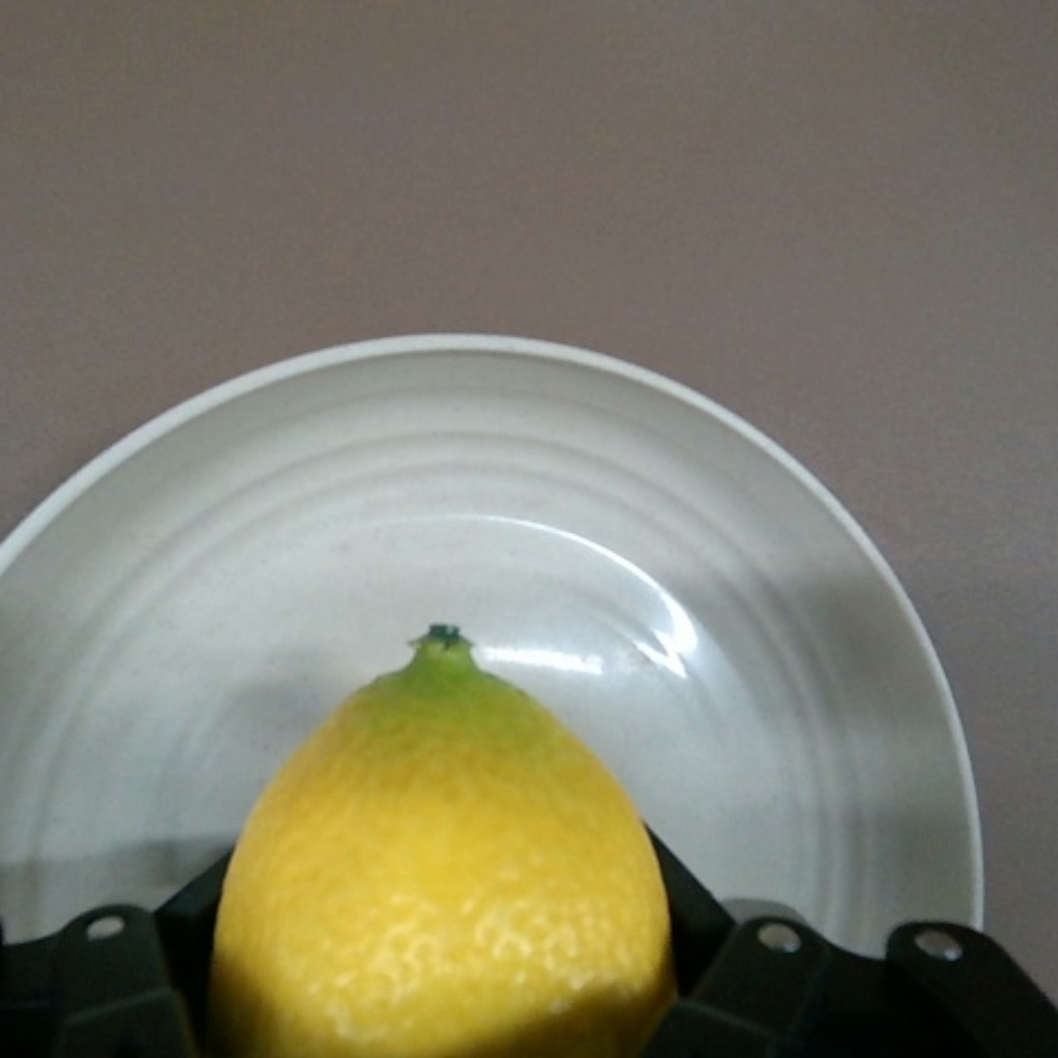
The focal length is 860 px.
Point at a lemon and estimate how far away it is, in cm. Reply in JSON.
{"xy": [444, 882], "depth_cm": 9.7}
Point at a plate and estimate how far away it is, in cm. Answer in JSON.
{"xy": [638, 560], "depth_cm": 17.3}
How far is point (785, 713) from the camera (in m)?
0.18
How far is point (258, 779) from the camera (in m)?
0.15
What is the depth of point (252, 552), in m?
0.15
